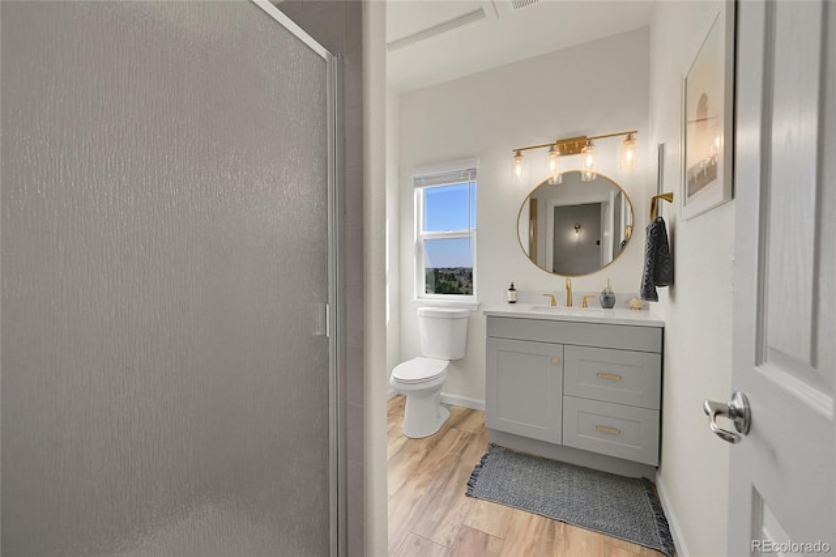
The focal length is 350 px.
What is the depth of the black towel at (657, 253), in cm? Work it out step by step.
Edge pixels: (662, 216), (653, 301)
Actual size: about 39.5 cm
Size in the image = sqrt((662 - 653)^2 + (301 - 216)^2) = 85 px
Distance from the camera = focal length * actual size / size in the image = 350 * 39.5 / 85 = 162.6 cm
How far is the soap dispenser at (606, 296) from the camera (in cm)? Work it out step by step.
Edge pixels: (608, 279), (608, 309)
Actual size: about 19.4 cm
Size in the image = 309 - 279 = 30 px
Distance from the camera = focal length * actual size / size in the image = 350 * 19.4 / 30 = 226.3 cm
